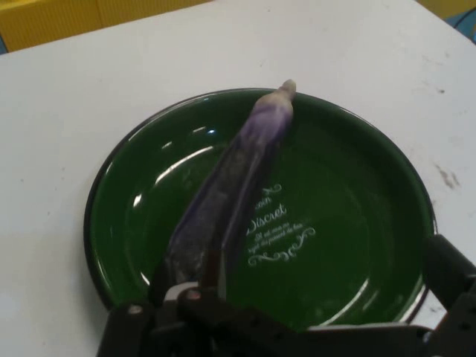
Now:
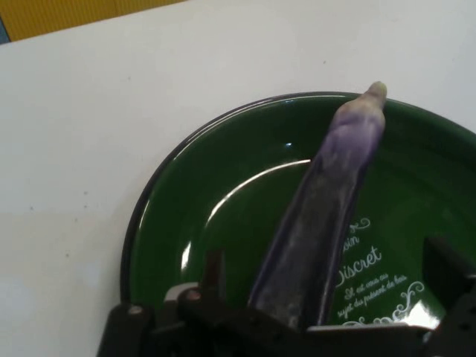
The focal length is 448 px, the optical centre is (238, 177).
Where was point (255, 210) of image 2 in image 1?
[194, 180]
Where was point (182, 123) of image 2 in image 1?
[142, 115]
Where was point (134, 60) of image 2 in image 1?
[106, 66]
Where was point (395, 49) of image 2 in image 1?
[321, 54]
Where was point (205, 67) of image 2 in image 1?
[164, 71]
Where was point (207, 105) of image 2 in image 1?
[163, 101]
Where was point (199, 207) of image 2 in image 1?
[150, 177]
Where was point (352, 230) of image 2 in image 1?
[266, 193]
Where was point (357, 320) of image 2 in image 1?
[262, 254]
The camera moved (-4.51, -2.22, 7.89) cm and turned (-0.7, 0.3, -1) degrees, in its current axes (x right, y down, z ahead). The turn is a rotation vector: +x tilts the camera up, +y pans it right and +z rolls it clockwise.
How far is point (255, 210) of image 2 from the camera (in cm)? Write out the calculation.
Match in image 1: (194, 180)
Lens distortion: small
With the camera's turn undone = (194, 180) rotated by (0.7, -0.3, 1) degrees = (192, 174)
Parallax in x = 192 - 255 = -63 px
Pixels from centre = 192 - 238 = -46 px
Depth = (focal length * move right - pixels from centre * move ahead) / parallax = (448 * (-4.51) - (-46) * 7.89) / (-63) = (-2020.48 - (-362.94)) / (-63) = -1657.54 / (-63) = 26.3 cm
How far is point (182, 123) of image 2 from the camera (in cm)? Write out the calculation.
Match in image 1: (142, 115)
Lens distortion: small
With the camera's turn undone = (142, 115) rotated by (0.7, -0.3, 1) degrees = (141, 108)
Parallax in x = 141 - 182 = -41 px
Pixels from centre = 141 - 238 = -97 px
Depth = (focal length * move right - pixels from centre * move ahead) / parallax = (448 * (-4.51) - (-97) * 7.89) / (-41) = (-2020.48 - (-765.33)) / (-41) = -1255.15 / (-41) = 30.6 cm
